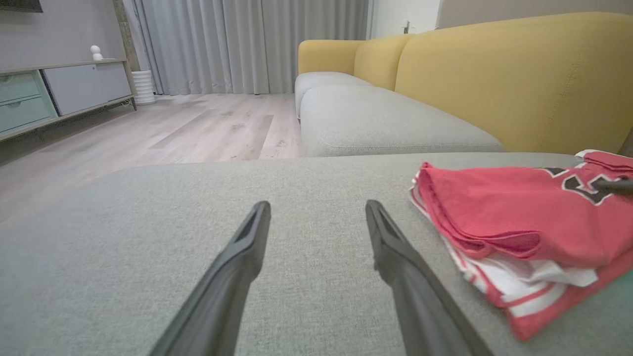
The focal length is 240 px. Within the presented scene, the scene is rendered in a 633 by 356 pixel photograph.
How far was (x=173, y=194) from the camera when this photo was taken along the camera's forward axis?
319 mm

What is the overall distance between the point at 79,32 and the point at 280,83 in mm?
2165

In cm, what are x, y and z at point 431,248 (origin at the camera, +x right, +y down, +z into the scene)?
(10.8, 5.6, 22.8)

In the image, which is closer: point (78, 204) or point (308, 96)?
point (78, 204)

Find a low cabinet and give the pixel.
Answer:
(49,93)

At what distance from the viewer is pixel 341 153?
62.1cm

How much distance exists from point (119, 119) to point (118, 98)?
267 mm

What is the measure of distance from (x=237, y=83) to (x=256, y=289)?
374.5cm

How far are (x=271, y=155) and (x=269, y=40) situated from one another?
2.535 meters

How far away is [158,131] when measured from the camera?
1813 millimetres

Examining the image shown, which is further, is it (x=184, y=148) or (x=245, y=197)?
(x=184, y=148)

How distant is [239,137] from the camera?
1.717 meters

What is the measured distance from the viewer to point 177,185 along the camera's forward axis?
34.4cm

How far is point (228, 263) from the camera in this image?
7.0 centimetres

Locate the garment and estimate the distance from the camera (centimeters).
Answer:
[519,223], 20.8 centimeters

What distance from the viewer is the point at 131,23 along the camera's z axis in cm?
284.3

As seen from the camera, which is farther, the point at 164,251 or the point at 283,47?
the point at 283,47

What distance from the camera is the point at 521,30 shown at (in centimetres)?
67.2

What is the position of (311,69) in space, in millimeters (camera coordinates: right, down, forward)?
(-72, -1303, 2594)
